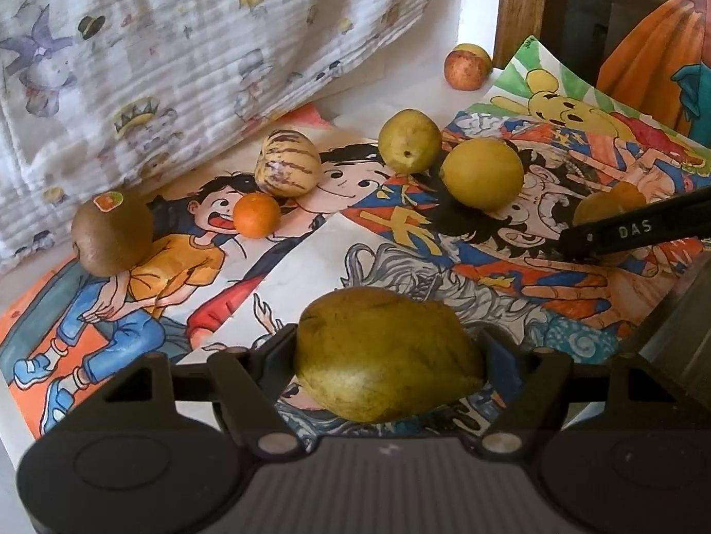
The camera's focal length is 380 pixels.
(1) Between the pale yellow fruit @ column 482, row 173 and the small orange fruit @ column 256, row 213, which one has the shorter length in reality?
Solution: The small orange fruit.
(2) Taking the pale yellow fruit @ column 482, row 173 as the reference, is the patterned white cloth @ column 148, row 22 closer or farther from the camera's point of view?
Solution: Closer.
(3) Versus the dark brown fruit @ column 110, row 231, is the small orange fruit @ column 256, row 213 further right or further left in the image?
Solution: Right.
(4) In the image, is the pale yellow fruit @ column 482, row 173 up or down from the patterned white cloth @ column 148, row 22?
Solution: Down.
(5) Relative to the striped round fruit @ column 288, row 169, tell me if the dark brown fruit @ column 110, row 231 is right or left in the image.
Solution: Left.
